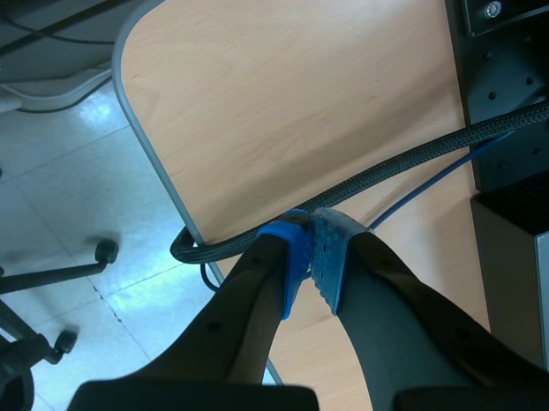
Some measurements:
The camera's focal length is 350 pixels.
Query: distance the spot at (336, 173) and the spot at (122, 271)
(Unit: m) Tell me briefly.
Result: Estimated: 0.971 meters.
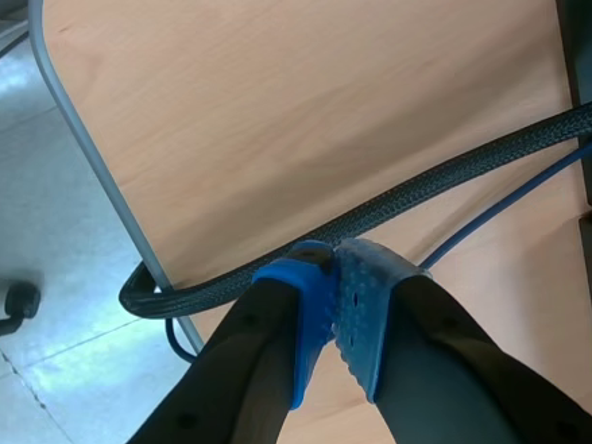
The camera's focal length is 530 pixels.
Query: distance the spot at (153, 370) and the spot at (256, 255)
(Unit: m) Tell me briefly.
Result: Estimated: 0.915 meters.
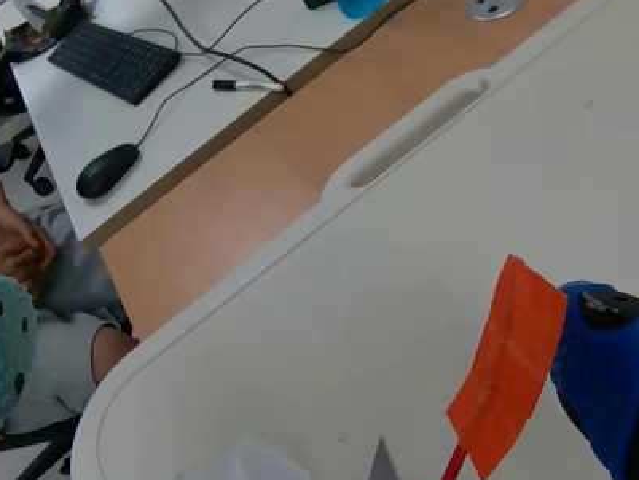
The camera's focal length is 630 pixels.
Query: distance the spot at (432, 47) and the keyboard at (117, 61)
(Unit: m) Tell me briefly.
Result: Estimated: 0.588 meters.
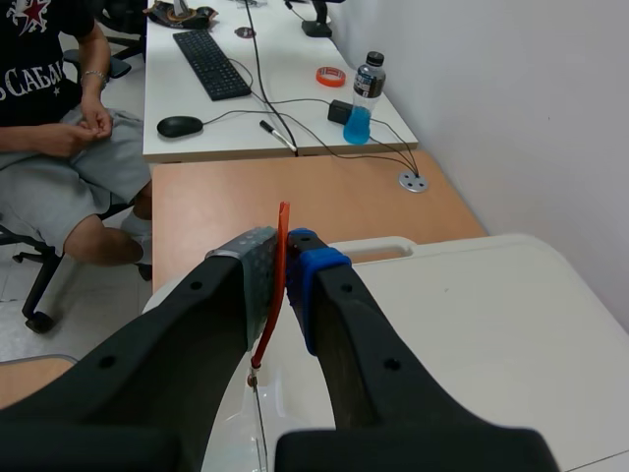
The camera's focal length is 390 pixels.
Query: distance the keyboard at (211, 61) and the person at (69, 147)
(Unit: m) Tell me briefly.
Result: Estimated: 0.457 meters.
